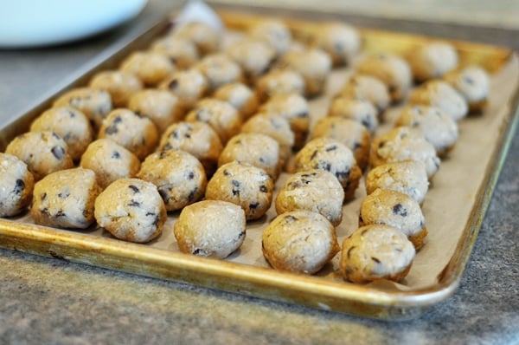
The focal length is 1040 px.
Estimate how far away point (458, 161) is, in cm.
63.0
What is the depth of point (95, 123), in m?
0.642
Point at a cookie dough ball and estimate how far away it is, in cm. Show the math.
Location: (299, 242)
Edges: (261, 243), (336, 240)
Apparent size = sqrt((336 - 261)^2 + (243 - 240)^2) = 75 px
Physical size ≈ 3.7 cm
Depth = focal length * physical size / apparent size = 1040 * 3.7 / 75 = 51.3 cm
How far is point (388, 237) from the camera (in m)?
0.499
